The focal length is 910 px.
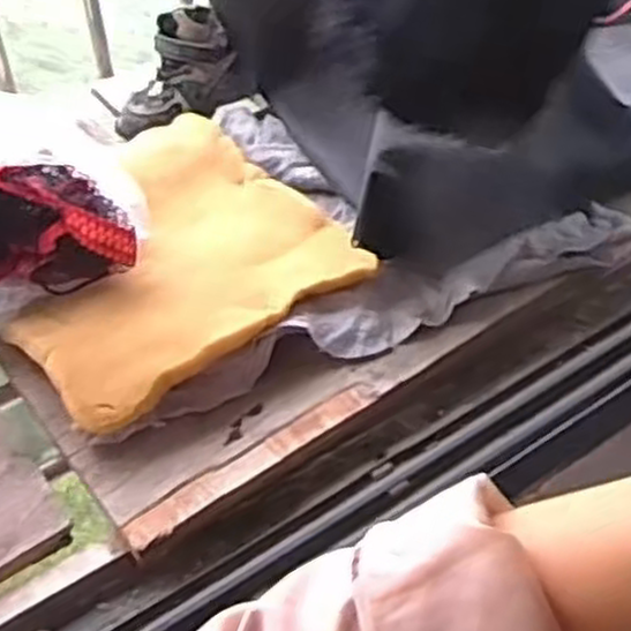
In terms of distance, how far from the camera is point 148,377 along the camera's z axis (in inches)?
25.29

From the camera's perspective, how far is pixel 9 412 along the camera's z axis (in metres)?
0.70

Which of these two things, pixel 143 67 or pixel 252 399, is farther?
pixel 143 67

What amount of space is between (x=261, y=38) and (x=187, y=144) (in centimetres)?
18.0

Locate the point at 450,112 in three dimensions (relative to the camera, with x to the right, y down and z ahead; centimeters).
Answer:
(5.6, -8.4, 38.3)

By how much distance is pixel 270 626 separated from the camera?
0.956 ft

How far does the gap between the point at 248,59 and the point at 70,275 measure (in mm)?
385

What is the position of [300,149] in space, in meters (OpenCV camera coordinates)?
(-0.014, -0.160, 0.891)

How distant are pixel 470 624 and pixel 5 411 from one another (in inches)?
20.61

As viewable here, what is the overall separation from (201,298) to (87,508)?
181 mm

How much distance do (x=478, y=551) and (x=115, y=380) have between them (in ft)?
1.40

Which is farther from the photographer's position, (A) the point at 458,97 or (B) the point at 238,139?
(B) the point at 238,139

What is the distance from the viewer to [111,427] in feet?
2.10

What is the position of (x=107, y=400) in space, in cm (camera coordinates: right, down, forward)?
(-14.5, 6.0, 63.9)

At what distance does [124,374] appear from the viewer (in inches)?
25.41

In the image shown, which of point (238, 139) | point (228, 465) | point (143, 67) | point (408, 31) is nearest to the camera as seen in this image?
point (408, 31)

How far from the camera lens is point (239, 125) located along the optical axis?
3.071 ft

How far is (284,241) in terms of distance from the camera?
30.58 inches

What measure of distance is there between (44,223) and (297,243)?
0.669ft

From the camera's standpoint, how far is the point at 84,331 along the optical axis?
0.68 metres

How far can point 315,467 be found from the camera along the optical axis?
680mm

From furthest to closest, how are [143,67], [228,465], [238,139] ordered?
[143,67] → [238,139] → [228,465]

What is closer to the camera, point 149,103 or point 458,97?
point 458,97
